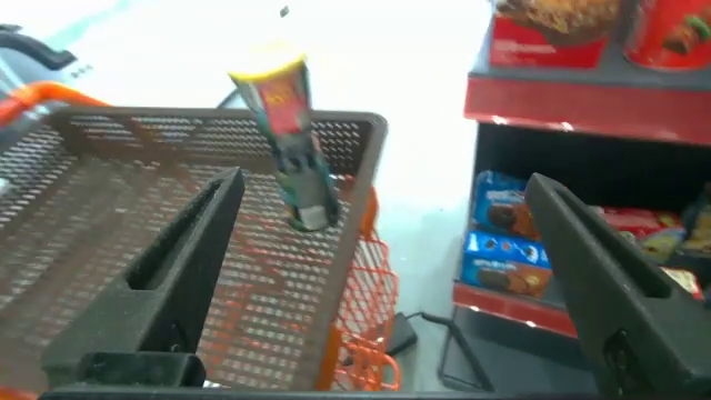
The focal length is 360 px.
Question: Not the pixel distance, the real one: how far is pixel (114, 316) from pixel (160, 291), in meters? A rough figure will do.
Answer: about 0.01 m

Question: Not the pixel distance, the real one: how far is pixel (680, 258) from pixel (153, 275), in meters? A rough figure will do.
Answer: about 0.76 m

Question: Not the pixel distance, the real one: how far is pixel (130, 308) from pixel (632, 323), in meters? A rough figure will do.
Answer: about 0.10 m

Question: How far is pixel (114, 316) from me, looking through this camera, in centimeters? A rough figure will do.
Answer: about 7 cm

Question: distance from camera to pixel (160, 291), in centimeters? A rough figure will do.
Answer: about 8 cm

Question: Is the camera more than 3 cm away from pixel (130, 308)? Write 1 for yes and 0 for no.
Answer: 1

